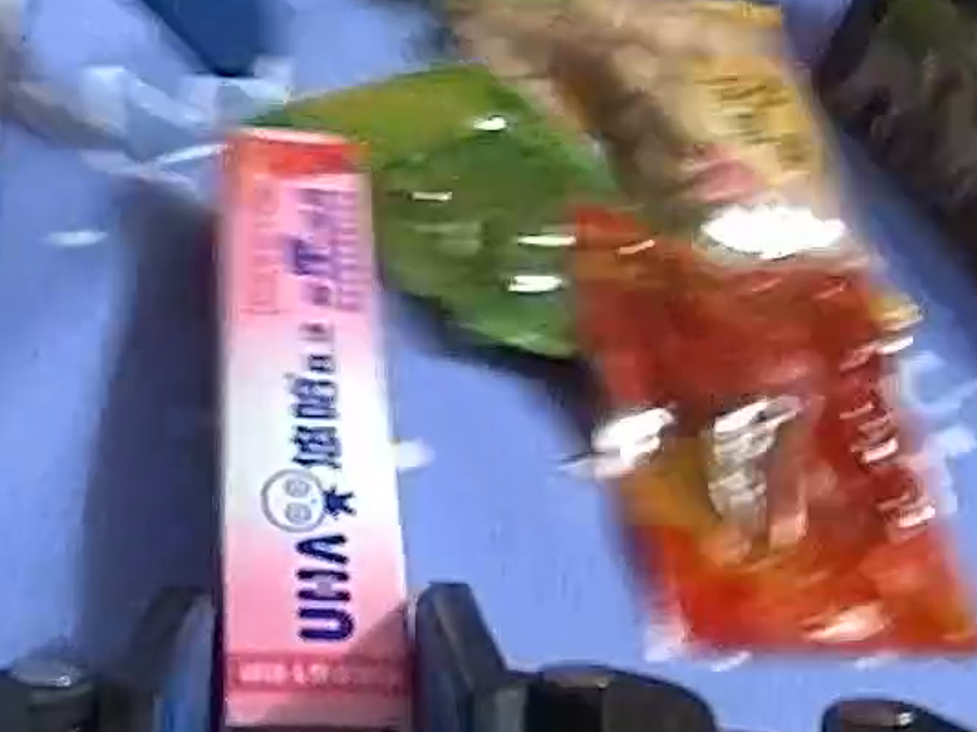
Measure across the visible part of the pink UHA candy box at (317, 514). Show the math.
Physical size ≈ 1.9 cm
Opposite edges: (223, 514), (398, 514)
Size in the image = 398 - 223 = 175 px
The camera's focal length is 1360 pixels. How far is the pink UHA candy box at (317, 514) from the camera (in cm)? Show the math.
Distance = focal length · physical size / size in the image = 1360 · 1.9 / 175 = 14.8 cm
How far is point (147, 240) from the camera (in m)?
0.236
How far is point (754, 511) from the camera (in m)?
0.216
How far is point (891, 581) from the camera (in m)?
0.216
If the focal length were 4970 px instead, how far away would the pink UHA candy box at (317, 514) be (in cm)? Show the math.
Distance = focal length · physical size / size in the image = 4970 · 1.9 / 175 = 54.0 cm
